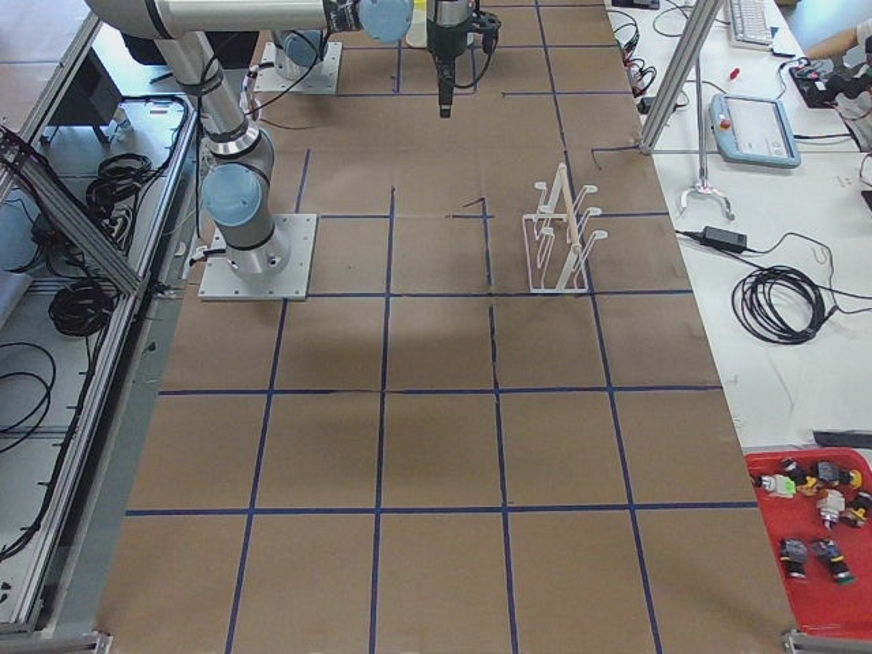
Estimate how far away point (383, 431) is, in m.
1.021
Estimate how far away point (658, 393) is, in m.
1.054
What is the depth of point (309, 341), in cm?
112.0
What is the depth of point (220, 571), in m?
0.897
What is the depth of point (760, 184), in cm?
144.9
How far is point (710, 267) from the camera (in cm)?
130.3
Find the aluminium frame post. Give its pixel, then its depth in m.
(699, 27), 1.098 m
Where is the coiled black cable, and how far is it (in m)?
(777, 305), 1.219 m
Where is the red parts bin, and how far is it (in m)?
(816, 502), 1.000 m
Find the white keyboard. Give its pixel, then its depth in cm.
(752, 29), 176.5 cm
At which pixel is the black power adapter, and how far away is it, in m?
(717, 235), 1.330 m
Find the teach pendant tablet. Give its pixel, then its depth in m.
(750, 131), 1.519 m
